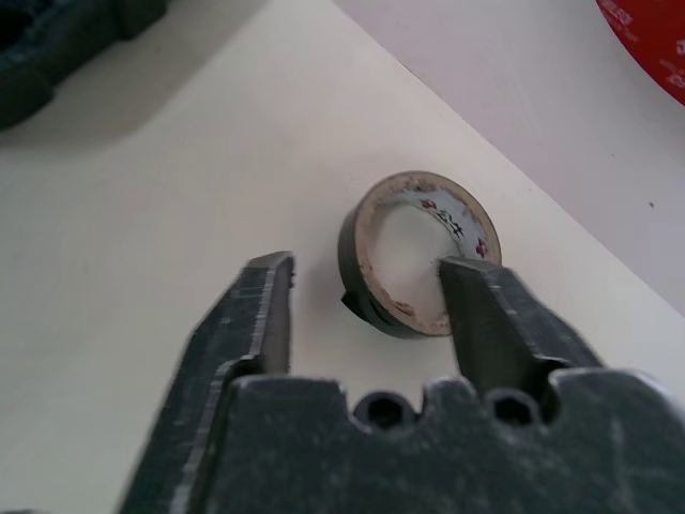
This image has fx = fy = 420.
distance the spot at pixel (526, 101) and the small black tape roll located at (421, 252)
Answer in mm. 90 millimeters
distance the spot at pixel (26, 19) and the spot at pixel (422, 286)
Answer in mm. 128 millimeters
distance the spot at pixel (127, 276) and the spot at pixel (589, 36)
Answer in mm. 227 millimeters
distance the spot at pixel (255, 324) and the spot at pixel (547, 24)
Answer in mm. 205 millimeters
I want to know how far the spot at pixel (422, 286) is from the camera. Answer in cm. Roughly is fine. 14 centimeters
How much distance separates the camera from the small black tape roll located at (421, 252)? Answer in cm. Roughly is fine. 14 centimeters
